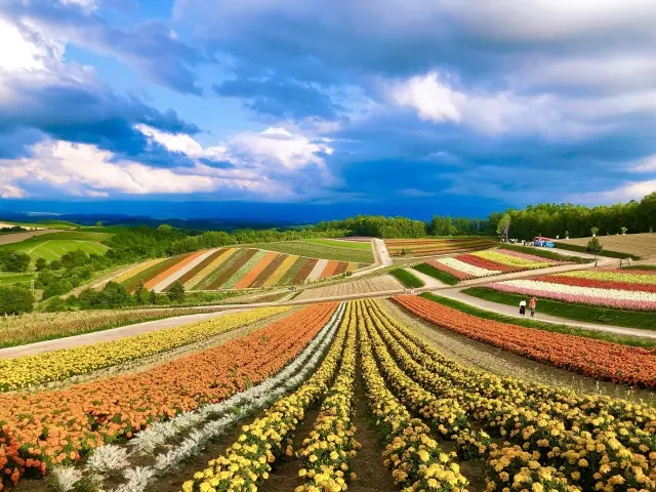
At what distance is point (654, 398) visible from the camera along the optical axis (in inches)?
534

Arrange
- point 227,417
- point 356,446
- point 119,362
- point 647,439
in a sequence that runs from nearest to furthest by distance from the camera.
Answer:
point 647,439, point 356,446, point 227,417, point 119,362

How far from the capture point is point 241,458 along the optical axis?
7.53 m

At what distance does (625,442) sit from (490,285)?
140 feet

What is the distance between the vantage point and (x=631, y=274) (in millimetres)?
43469

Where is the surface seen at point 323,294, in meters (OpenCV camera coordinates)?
(-0.68, 7.21, 60.25)

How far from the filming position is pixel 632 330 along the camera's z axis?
26922mm

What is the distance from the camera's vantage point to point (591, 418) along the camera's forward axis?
359 inches

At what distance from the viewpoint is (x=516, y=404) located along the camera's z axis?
1097cm

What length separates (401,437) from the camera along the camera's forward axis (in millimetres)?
8992

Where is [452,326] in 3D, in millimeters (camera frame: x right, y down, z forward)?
(8997, 5813, 29391)

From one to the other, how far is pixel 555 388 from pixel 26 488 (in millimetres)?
13434

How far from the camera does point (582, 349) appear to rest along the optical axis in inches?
772

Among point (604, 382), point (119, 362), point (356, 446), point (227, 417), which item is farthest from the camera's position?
point (119, 362)

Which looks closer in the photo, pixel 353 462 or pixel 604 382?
pixel 353 462

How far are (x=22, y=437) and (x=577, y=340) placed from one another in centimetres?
2402

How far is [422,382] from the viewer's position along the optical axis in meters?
15.5

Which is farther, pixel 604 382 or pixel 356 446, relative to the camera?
pixel 604 382

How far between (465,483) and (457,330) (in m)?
22.8

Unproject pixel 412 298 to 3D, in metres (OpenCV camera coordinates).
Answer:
(9.94, 6.21, 47.84)

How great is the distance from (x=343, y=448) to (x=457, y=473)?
11.1 ft

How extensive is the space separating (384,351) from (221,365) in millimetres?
8340
